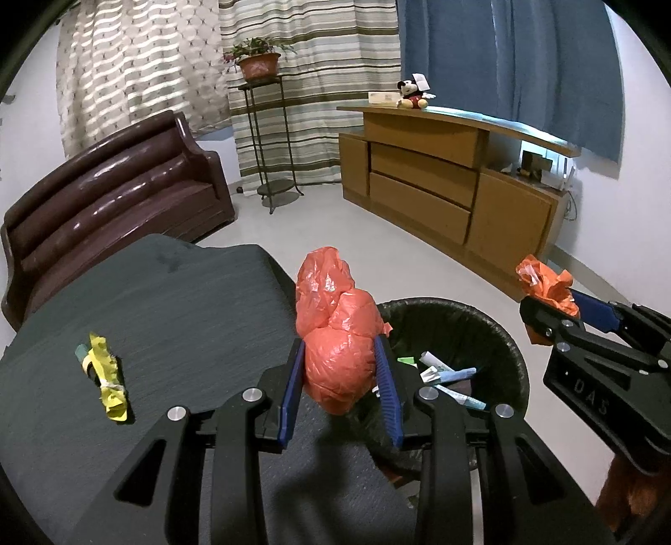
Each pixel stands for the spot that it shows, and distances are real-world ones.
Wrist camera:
Please give distance of the point at x=459, y=345 from the point at x=295, y=209. roughly 60.7 inches
Camera-to-point at x=397, y=261 range? roughly 46.4 inches
So how far away from us is the point at x=167, y=175 in this picture? roughly 56.7 inches
